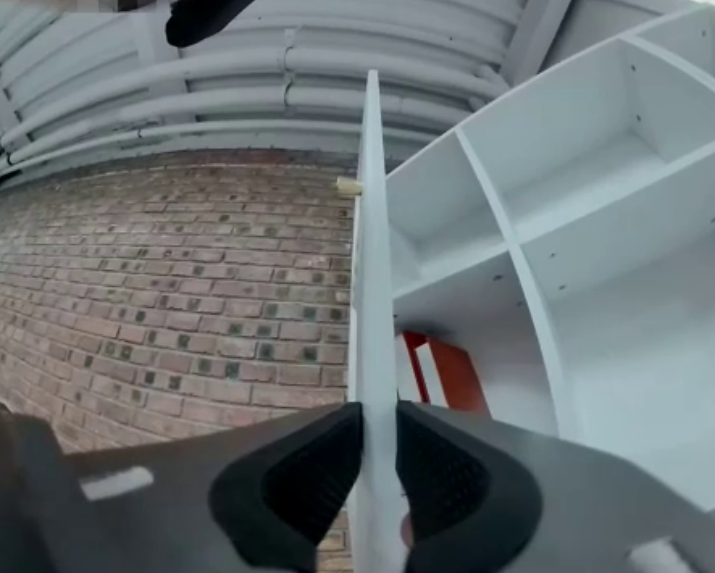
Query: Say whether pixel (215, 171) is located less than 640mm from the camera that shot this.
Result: no
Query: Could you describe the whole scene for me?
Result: A dark gripper is closed around the edge of an upright white panel in the middle of the view. To the right is a white shelving unit with an orange-red object inside, and to the left is a brick wall. Pale pipes run along the ceiling above.
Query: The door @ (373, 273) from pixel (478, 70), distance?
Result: 1579mm
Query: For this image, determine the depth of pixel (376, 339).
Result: 121mm
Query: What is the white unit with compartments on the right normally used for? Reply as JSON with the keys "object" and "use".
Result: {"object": "white shelving unit", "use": "storing and displaying items"}
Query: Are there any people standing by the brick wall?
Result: No, nobody is there.
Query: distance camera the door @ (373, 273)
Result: 134mm
